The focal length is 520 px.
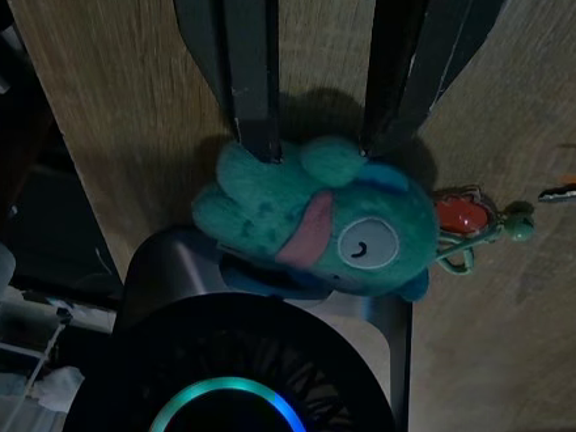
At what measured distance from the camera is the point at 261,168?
0.19 metres

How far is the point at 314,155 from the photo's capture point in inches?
7.43

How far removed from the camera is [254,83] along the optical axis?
82 millimetres

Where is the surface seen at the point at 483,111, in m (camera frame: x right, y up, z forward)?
(0.069, 0.037, 0.187)

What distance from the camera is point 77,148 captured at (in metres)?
0.24

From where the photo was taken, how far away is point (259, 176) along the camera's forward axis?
19.3 centimetres

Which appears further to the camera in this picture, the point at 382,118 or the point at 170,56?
the point at 170,56

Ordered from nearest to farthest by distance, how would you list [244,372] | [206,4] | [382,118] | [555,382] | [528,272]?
[206,4], [382,118], [244,372], [528,272], [555,382]

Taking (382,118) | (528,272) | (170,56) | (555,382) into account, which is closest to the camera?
(382,118)

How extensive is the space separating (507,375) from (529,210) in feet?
0.70

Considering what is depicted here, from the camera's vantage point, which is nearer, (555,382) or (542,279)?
(542,279)

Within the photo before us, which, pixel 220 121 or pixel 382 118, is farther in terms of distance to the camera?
pixel 220 121

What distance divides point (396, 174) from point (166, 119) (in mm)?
95

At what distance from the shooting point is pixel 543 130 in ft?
0.62

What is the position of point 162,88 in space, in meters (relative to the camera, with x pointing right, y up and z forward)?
(-0.048, 0.049, 0.201)

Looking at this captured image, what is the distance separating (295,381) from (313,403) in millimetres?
12

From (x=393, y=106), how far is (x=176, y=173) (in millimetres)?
174

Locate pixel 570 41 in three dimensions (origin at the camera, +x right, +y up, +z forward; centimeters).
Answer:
(8.4, 5.2, 15.9)

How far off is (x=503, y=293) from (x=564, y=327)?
0.06 meters

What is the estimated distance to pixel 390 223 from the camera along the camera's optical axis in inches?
7.84

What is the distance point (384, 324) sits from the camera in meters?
0.27

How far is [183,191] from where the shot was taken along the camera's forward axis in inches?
10.18

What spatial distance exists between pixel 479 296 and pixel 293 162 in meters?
0.17
